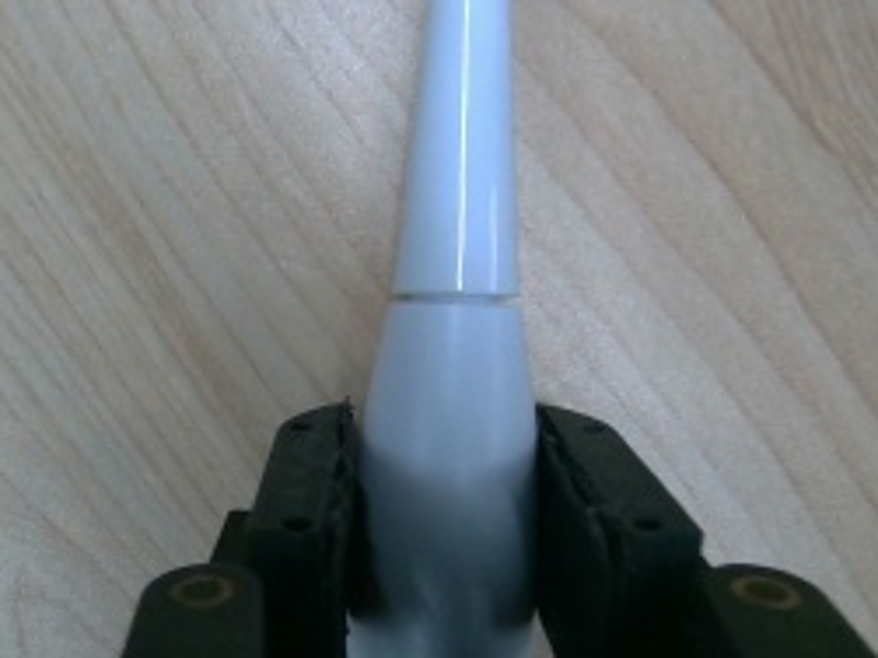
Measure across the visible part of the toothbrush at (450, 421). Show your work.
Actual size ≈ 1.9 cm
Edge pixels: (366, 416), (533, 426)
Size in pixels = √((533 - 366)² + (426 - 416)²) = 167 px
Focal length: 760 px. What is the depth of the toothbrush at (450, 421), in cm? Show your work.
Distance from the camera = focal length × actual size / size in pixels = 760 × 1.9 / 167 = 8.6 cm
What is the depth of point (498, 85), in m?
0.080
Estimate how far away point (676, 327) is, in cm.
10.7
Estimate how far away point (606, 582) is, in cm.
7.1
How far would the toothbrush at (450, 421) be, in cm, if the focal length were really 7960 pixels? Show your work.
Distance from the camera = focal length × actual size / size in pixels = 7960 × 1.9 / 167 = 90.6 cm
